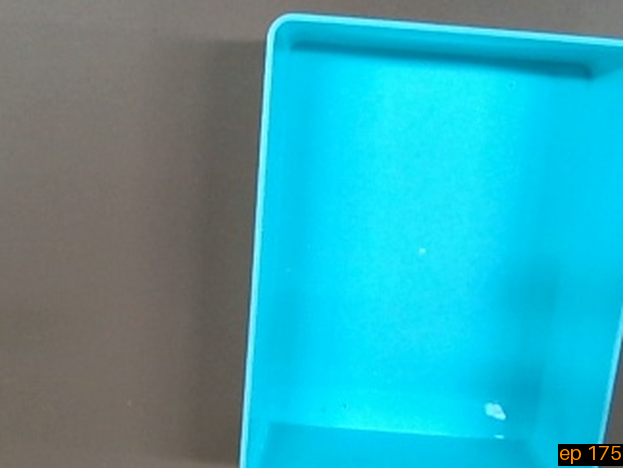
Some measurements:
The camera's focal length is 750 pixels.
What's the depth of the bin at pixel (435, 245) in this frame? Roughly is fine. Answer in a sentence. The camera is 57 cm from the bin at pixel (435, 245).
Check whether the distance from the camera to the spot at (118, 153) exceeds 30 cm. yes
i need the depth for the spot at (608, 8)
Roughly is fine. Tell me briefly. 54 cm.
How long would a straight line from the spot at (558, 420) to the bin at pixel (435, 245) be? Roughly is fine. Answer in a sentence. That's roughly 16 cm.
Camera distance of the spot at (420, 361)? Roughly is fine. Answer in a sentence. The camera is 59 cm from the spot at (420, 361).
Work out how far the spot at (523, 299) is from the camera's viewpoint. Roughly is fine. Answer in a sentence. That's 58 cm.
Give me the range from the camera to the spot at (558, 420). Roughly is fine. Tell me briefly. 56 cm, roughly.
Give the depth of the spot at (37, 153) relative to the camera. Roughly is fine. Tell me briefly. 56 cm, roughly.
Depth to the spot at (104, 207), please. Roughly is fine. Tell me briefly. Approximately 56 cm.
